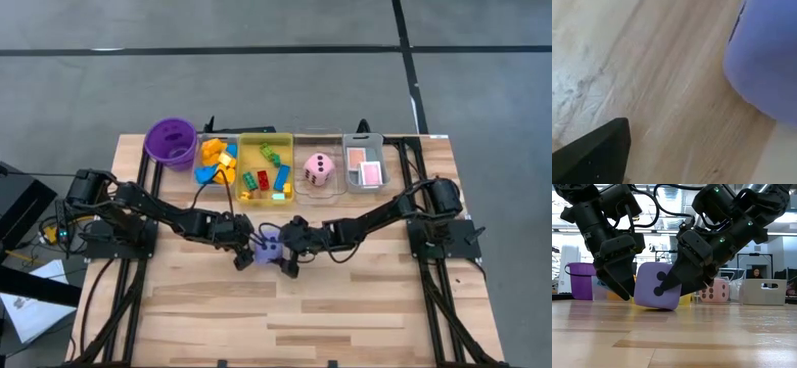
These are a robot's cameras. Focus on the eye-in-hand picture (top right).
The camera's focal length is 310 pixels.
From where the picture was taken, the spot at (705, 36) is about 5.5in away.
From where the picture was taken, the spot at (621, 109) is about 5.2in away.
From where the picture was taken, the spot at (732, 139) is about 5.3in away.
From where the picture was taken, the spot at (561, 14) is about 5.4in away.
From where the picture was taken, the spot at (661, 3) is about 5.5in away.
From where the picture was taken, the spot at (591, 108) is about 5.2in away.
